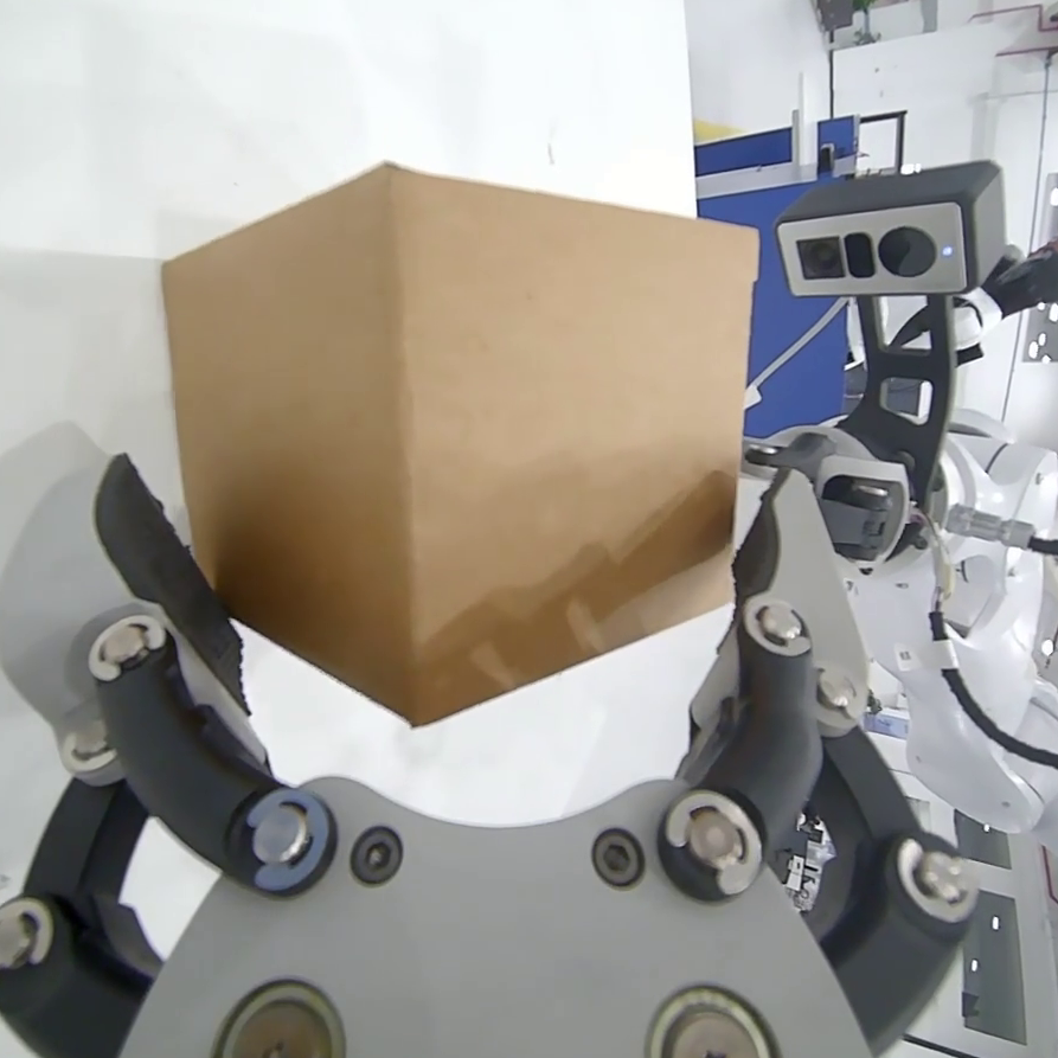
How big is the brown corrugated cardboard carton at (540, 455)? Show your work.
Physical size: about 12.6 cm
Endpoints: (178, 425), (736, 472)
Size in pixels = sqrt((736 - 178)^2 + (472 - 425)^2) = 560 px
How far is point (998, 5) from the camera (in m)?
5.003
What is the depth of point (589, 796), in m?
0.378
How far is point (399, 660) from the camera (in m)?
0.090
